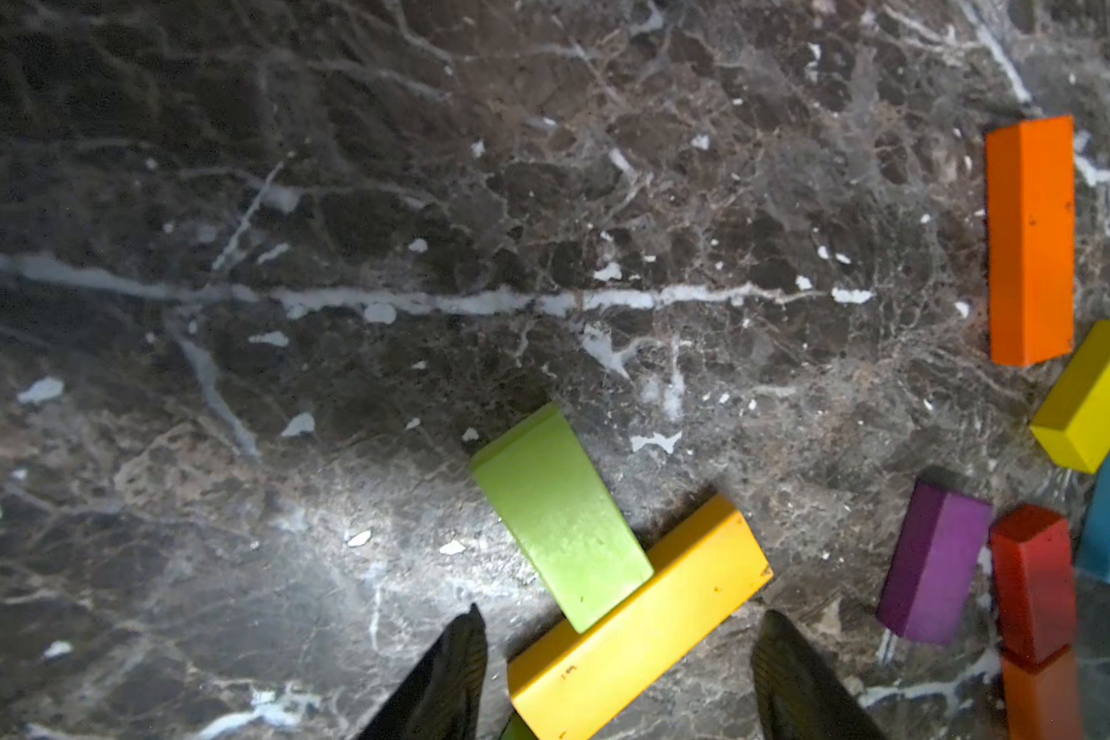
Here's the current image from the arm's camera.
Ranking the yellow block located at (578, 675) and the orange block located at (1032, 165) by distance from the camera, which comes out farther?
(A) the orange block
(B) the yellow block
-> A
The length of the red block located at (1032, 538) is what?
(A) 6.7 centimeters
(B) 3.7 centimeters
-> A
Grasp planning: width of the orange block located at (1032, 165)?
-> 3.3 centimeters
